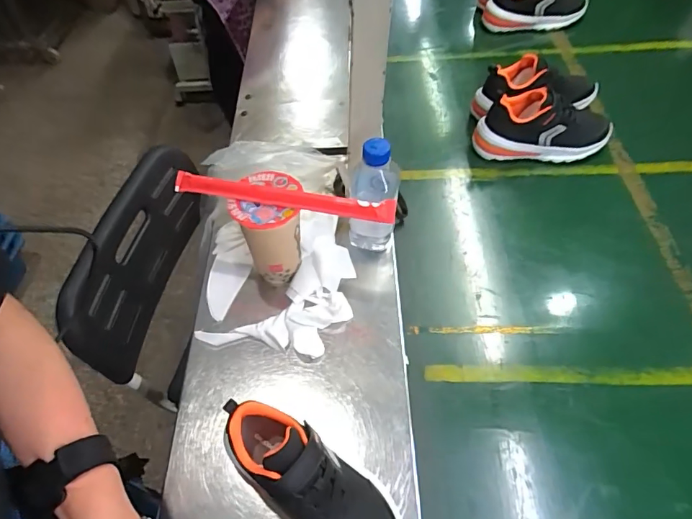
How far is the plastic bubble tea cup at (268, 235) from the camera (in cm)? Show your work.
Edges: (273, 170), (271, 285)
True span across the view ≈ 14.6 cm
Span in the image = √((273 - 271)² + (285 - 170)²) = 115 px
Focal length ≈ 450 px
Distance from the camera = focal length · true span / span in the image = 450 · 14.6 / 115 = 57.1 cm
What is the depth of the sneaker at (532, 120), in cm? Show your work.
Edges: (475, 125), (612, 130)
True span across the view ≈ 22.1 cm
Span in the image = √((612 - 475)² + (130 - 125)²) = 137 px
Distance from the camera = focal length · true span / span in the image = 450 · 22.1 / 137 = 72.6 cm
